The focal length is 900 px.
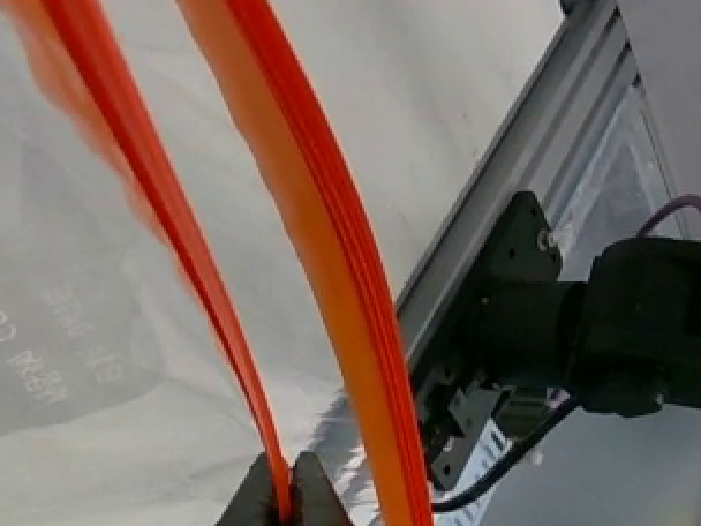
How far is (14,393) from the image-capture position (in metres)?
0.318

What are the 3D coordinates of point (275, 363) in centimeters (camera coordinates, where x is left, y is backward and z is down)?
(3.7, -42.8, 4.8)

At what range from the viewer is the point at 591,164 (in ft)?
2.258

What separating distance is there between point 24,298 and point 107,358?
0.044 m

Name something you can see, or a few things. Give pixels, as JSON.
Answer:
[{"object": "zipper", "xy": [127, 125]}]

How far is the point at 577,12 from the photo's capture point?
72.6 centimetres

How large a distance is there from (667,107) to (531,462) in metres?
0.337

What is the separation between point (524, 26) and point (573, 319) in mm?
225

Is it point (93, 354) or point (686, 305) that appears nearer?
point (93, 354)

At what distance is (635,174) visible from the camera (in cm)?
75.6

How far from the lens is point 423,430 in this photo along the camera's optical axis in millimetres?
503

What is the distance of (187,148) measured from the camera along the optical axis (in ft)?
1.279

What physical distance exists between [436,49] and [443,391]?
19.9 centimetres

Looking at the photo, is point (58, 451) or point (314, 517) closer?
point (314, 517)

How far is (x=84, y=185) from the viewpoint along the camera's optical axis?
347mm

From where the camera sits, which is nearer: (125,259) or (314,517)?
(314,517)

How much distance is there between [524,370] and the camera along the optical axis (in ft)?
1.717

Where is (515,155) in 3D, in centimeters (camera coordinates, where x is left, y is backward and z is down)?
(-10.7, -61.0, -7.0)
